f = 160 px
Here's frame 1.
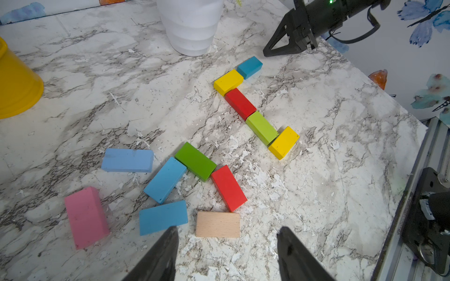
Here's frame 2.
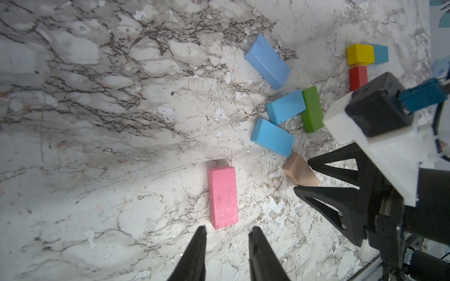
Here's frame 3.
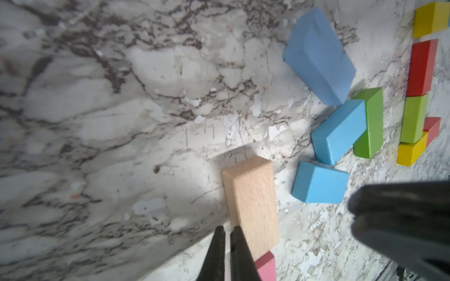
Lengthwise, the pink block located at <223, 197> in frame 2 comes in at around 62 mm.
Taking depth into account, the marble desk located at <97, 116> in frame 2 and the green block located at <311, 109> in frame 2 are 257 mm apart.
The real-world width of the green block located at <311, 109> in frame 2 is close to 30 mm.
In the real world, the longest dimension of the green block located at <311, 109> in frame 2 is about 61 mm.
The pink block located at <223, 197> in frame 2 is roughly 30 mm across.
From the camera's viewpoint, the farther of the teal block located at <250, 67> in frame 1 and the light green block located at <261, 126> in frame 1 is the teal block.
